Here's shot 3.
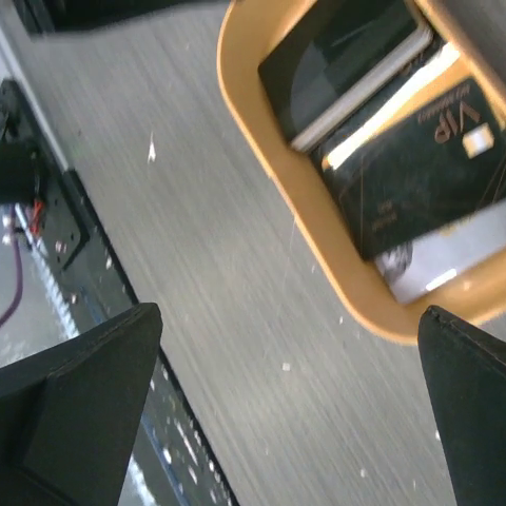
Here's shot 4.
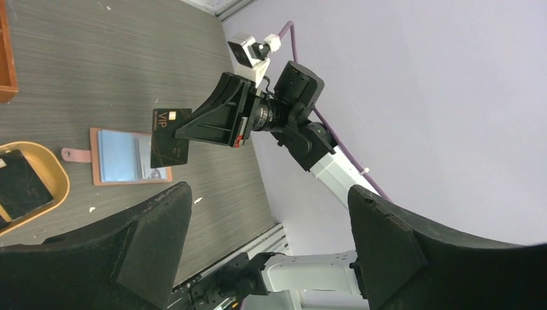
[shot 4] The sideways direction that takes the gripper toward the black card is left.
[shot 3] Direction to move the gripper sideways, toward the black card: right.
